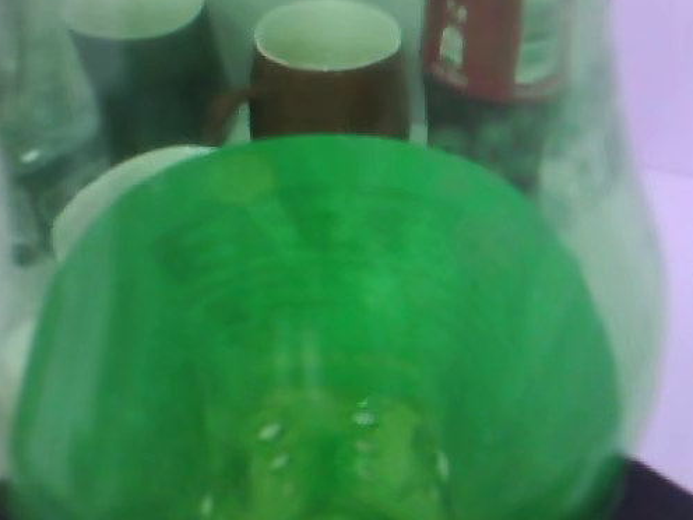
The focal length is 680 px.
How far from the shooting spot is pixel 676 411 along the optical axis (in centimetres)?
31.1

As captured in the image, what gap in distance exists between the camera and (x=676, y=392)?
1.042ft

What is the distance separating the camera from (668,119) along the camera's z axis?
413mm

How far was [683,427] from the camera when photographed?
1.000ft

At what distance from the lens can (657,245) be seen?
1.263 ft

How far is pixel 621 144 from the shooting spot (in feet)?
1.421

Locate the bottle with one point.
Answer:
[306, 358]

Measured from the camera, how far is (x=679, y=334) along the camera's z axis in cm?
34.0

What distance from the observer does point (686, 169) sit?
0.426 m
